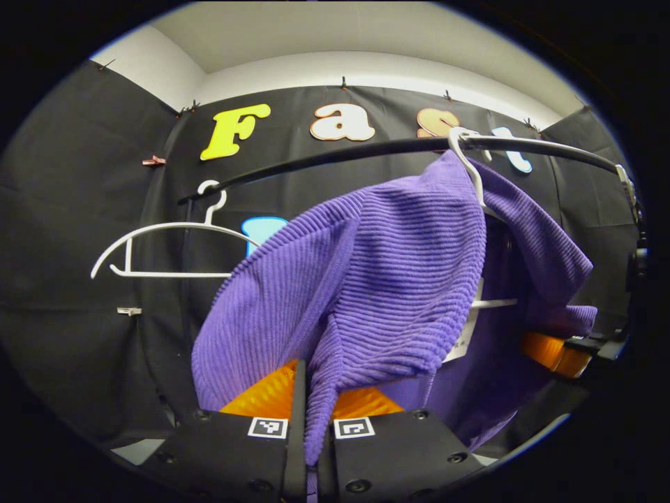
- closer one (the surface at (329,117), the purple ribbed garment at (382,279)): the purple ribbed garment at (382,279)
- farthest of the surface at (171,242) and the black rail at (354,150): the surface at (171,242)
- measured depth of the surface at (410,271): 111 millimetres
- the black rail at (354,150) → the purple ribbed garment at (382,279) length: 176 millimetres
